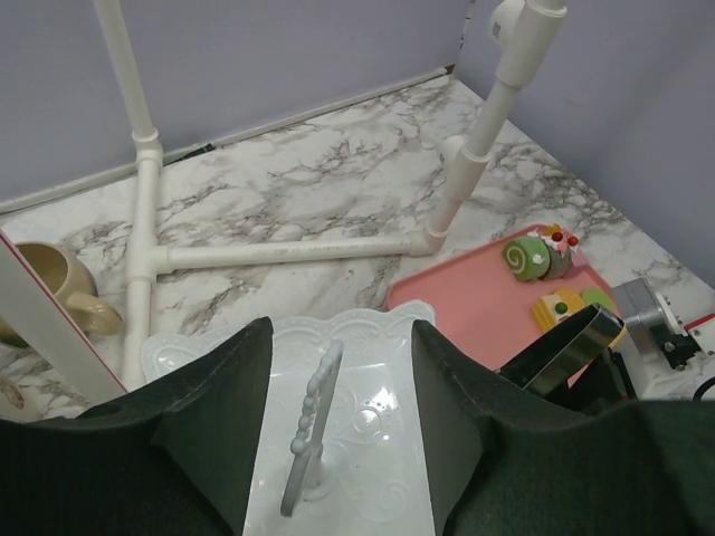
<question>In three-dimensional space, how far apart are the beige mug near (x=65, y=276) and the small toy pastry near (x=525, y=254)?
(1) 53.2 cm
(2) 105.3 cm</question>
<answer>1</answer>
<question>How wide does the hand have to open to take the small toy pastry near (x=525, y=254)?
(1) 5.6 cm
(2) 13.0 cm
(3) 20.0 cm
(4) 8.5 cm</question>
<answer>1</answer>
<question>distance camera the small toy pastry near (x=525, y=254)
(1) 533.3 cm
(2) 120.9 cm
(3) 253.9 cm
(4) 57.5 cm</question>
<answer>4</answer>
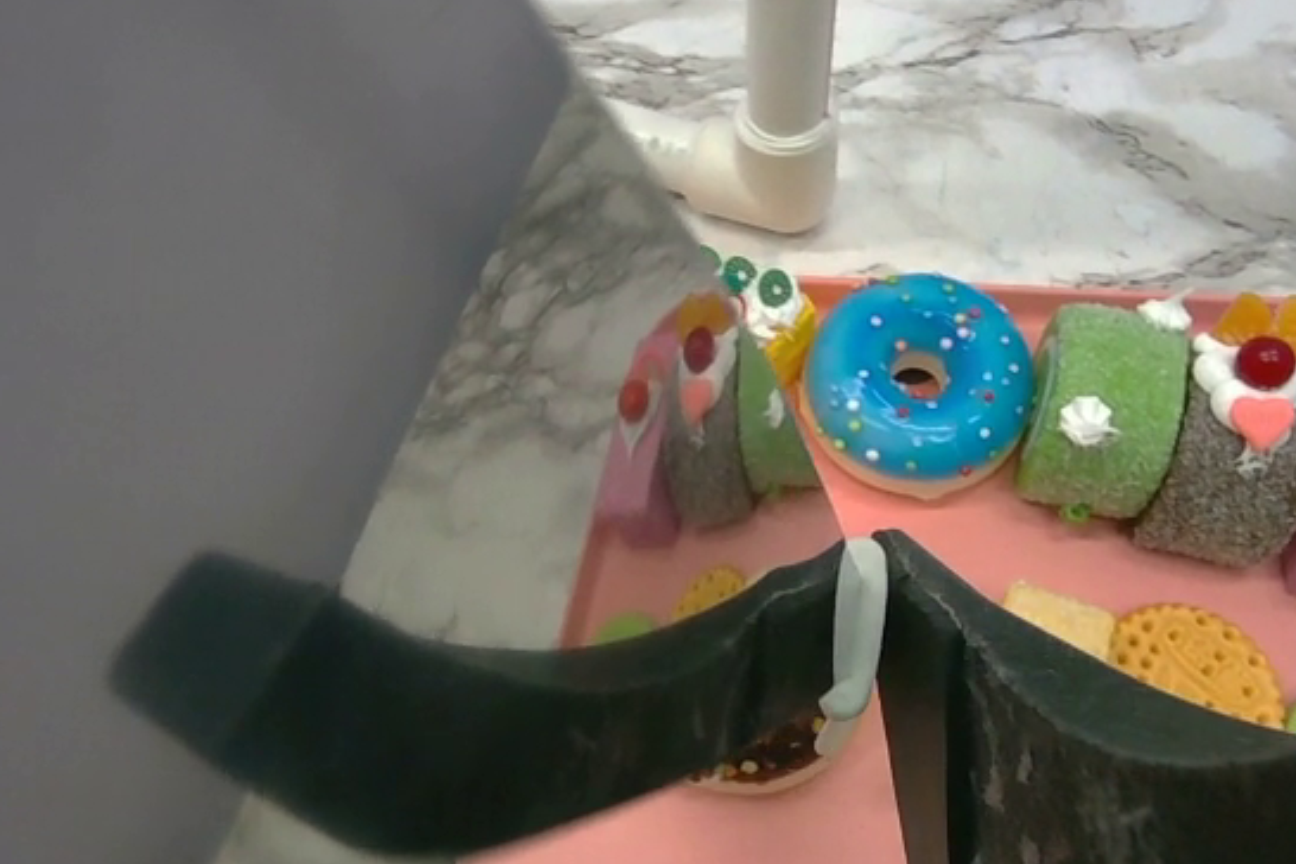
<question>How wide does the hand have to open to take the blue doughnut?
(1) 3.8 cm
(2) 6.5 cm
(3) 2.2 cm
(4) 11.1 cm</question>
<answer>2</answer>
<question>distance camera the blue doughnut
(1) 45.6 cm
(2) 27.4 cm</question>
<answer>2</answer>
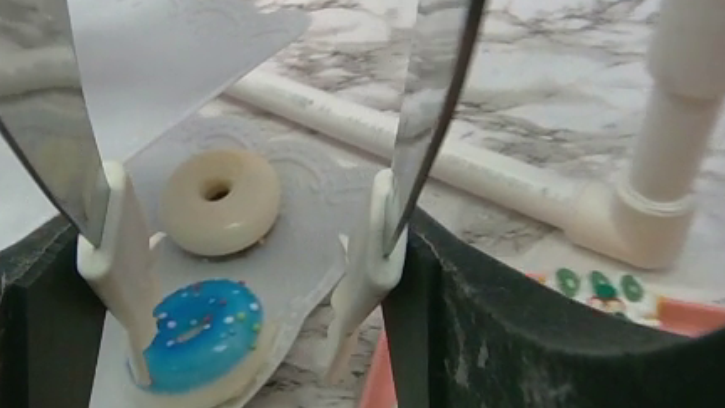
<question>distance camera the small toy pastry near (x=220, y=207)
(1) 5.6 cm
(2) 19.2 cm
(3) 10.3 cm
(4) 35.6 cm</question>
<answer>4</answer>
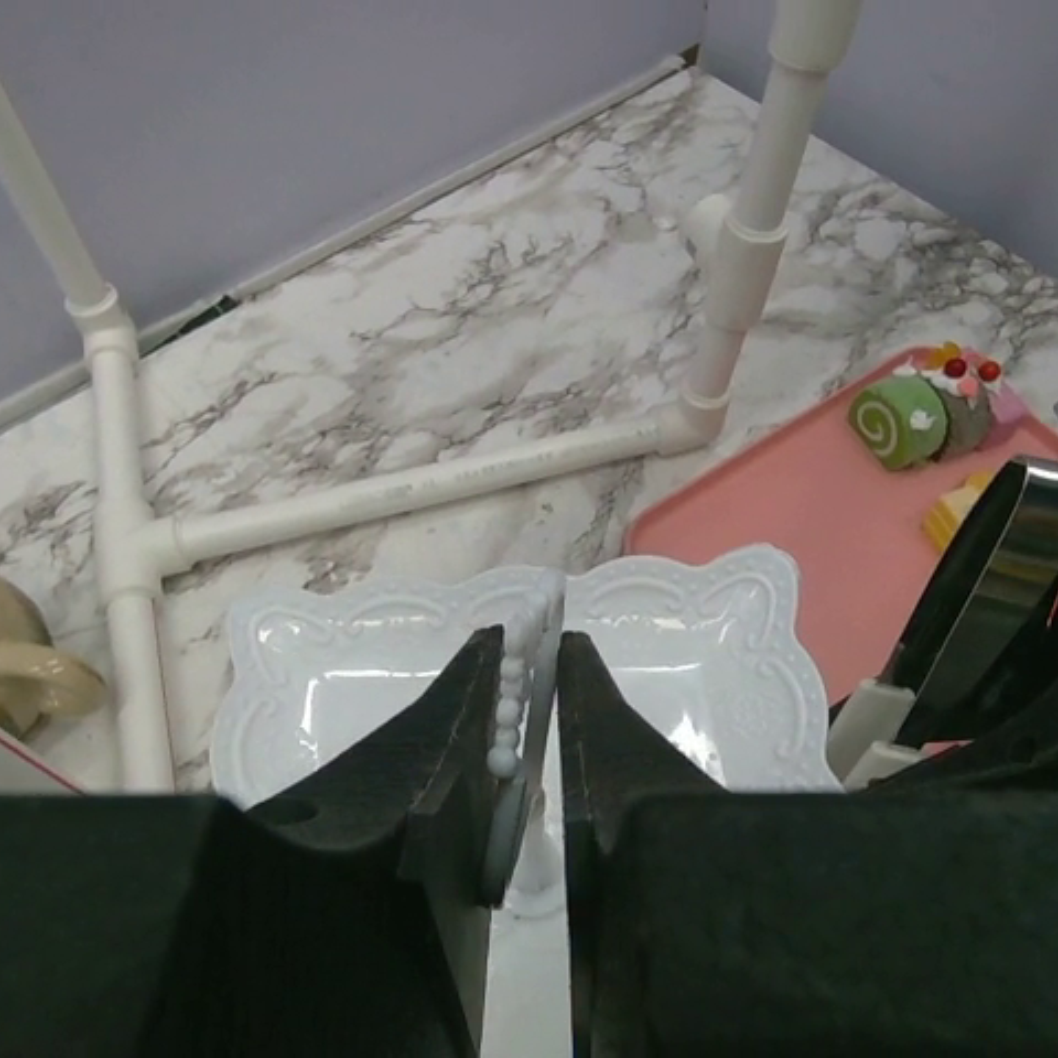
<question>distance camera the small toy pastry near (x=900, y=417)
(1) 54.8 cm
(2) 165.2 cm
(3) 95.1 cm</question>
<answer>1</answer>
